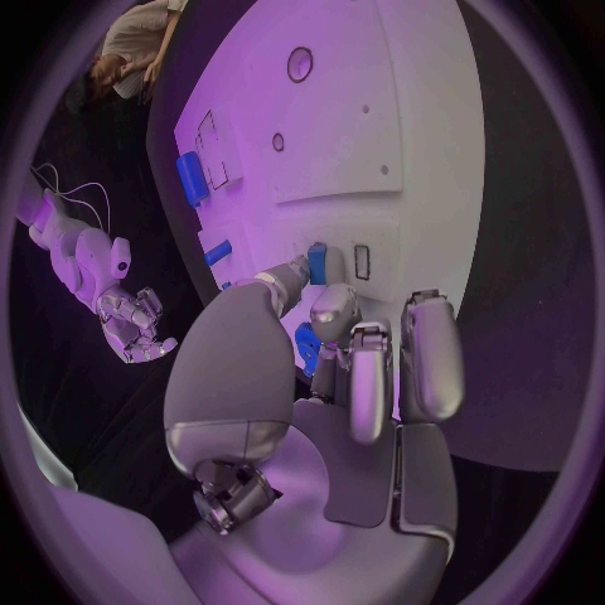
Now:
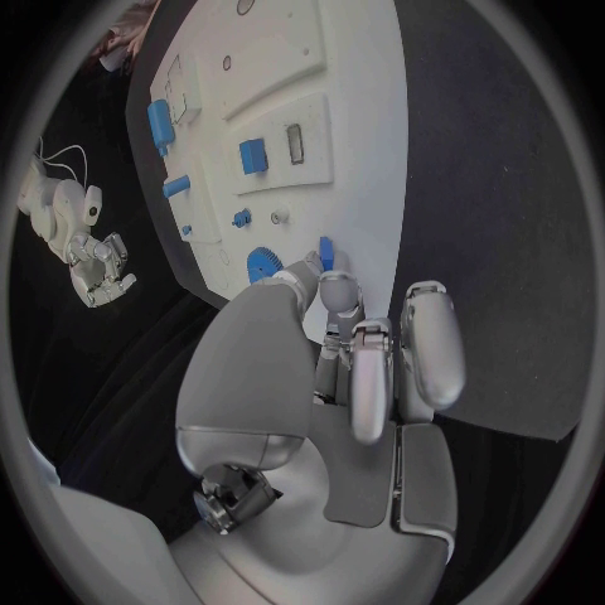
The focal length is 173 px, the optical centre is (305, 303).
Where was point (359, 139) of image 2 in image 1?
[424, 272]
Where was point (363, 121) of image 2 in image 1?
[431, 258]
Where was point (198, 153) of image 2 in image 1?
[240, 221]
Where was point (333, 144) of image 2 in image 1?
[399, 270]
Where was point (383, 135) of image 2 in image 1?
[446, 274]
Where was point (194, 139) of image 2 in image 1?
[235, 205]
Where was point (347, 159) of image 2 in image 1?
[409, 286]
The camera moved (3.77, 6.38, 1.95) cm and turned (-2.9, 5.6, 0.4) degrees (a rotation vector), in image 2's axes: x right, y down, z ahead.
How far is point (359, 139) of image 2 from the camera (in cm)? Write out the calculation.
Match in image 1: (424, 272)
Lens distortion: too large to triangulate
Estimated depth ≈ 9.1 cm
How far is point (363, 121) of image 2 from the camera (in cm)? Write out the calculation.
Match in image 1: (431, 258)
Lens distortion: too large to triangulate
Estimated depth ≈ 8.3 cm
